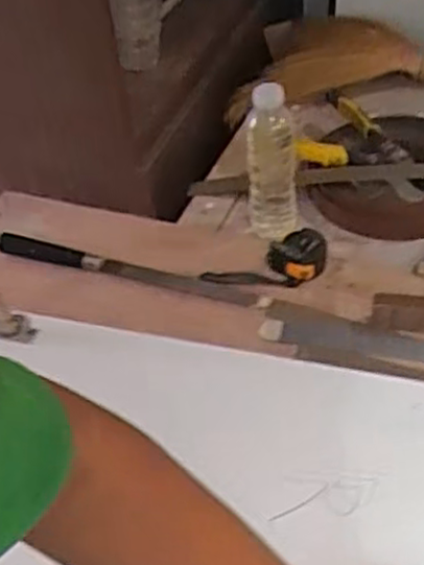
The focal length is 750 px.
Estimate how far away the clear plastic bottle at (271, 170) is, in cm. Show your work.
Edge pixels: (268, 82), (275, 239)
Physical size ~ 18.3 cm
Size in the image = sqrt((275 - 268)**2 + (239 - 82)**2) = 157 px
Depth = focal length * physical size / size in the image = 750 * 18.3 / 157 = 87.4 cm
